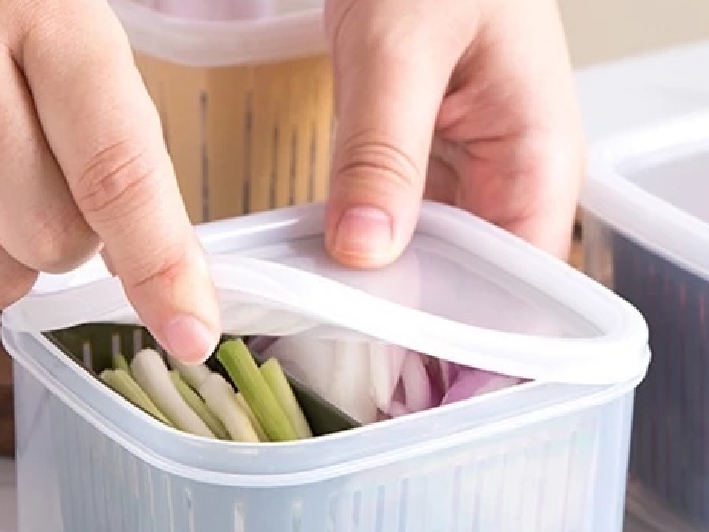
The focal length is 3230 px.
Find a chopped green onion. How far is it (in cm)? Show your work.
Location: (255, 390)
Edge pixels: (223, 341), (288, 442)
Apparent size = √((288 − 223)² + (442 − 341)²) = 120 px
True size ≈ 3.2 cm
Distance = focal length × true size / apparent size = 3230 × 3.2 / 120 = 86.1 cm
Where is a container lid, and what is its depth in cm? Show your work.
Location: (393, 303)
Edge pixels: (40, 280), (641, 317)
Apparent size = √((641 − 40)² + (317 − 280)²) = 602 px
True size ≈ 16.6 cm
Distance = focal length × true size / apparent size = 3230 × 16.6 / 602 = 89.1 cm
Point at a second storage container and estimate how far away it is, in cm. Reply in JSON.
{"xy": [228, 35], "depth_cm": 107.1}
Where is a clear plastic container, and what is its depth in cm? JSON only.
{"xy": [333, 522], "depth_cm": 84.0}
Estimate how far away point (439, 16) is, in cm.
99.1
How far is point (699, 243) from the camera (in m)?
0.948
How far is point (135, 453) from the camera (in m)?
0.840
